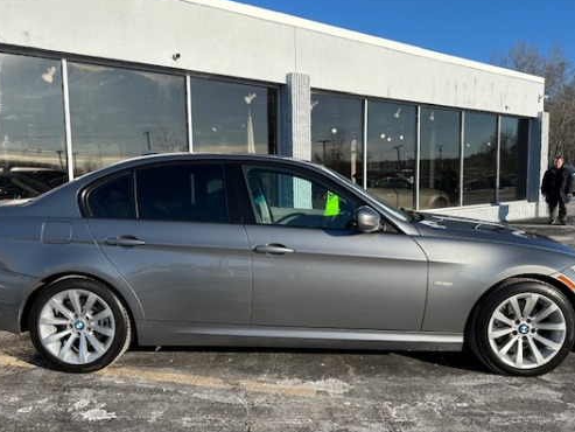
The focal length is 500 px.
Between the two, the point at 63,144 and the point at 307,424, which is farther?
the point at 63,144

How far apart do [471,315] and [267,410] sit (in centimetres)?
158

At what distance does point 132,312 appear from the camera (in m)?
3.61

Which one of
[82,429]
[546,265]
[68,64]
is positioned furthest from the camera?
[68,64]

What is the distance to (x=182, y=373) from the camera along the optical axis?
3685mm

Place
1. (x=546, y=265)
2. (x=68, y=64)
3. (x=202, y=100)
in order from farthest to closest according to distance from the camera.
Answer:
(x=202, y=100)
(x=68, y=64)
(x=546, y=265)

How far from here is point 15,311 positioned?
3.62 metres

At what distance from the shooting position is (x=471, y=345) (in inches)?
141

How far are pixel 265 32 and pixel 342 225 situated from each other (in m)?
6.16

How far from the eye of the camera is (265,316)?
3.54 metres

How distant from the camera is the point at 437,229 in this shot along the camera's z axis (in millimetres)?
3641

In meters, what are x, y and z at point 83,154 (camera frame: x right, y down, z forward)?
(-2.99, -0.90, 7.24)

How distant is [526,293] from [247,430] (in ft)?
6.99

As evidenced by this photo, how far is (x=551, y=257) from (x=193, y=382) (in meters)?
2.70

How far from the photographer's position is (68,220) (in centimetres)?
363

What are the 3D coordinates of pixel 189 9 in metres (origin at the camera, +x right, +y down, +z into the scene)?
(-1.55, -3.25, 7.88)

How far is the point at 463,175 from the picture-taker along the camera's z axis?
515 inches

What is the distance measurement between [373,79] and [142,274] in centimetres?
819

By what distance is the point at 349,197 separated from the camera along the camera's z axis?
12.0 ft

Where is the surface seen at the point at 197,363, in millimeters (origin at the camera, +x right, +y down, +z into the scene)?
(-704, 1157, 3859)

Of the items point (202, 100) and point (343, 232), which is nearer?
point (343, 232)

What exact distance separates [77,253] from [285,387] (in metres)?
1.76

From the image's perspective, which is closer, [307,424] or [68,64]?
[307,424]
